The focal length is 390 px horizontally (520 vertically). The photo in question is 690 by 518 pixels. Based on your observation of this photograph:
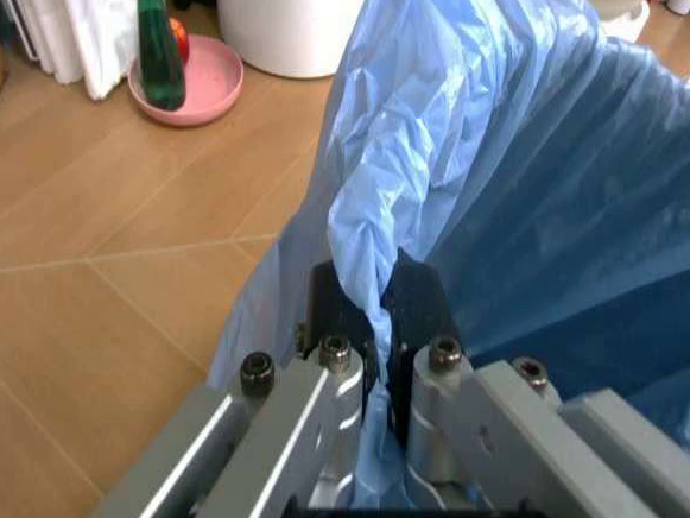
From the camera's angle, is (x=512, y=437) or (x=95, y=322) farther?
(x=95, y=322)

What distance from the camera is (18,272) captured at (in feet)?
1.693

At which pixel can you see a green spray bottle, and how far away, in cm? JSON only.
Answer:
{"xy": [158, 44], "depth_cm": 64.3}

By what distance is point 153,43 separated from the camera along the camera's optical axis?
2.094ft

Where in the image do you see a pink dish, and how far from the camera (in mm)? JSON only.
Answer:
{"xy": [202, 79], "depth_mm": 758}

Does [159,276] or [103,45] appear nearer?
[159,276]

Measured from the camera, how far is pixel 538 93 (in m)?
0.160

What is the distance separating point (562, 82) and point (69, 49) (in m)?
0.798

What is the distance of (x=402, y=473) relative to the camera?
4.17 inches

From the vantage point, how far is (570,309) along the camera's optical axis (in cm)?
21.4

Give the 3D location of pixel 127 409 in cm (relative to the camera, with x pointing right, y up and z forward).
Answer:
(-26.3, -13.6, 45.4)

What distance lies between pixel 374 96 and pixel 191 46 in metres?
0.800

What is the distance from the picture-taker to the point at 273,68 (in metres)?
0.800

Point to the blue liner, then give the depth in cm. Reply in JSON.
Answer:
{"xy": [377, 310], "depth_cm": 10.1}

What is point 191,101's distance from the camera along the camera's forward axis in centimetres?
72.0

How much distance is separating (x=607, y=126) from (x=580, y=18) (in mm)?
42

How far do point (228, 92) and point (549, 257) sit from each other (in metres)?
0.689

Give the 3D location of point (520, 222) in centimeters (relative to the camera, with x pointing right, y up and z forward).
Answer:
(9.2, 1.4, 20.3)

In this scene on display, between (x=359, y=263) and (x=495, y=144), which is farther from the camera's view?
(x=495, y=144)

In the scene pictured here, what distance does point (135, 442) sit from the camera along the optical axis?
17.16 inches
